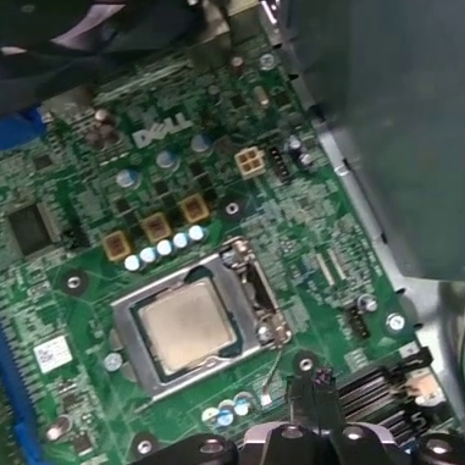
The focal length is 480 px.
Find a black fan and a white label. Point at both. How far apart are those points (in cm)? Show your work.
Black fan: pixel (6, 22), depth ≈ 12.4 cm
White label: pixel (53, 354), depth ≈ 20.2 cm
Offset across the image ≈ 11.5 cm
Depth offset = 20.2 - 12.4 = 7.8 cm
Distance = √(offset across the image² + depth offset²) = √(11.5² + 7.8²) = 13.9 cm
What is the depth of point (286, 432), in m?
0.108
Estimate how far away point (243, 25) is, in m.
0.212
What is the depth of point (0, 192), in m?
0.210
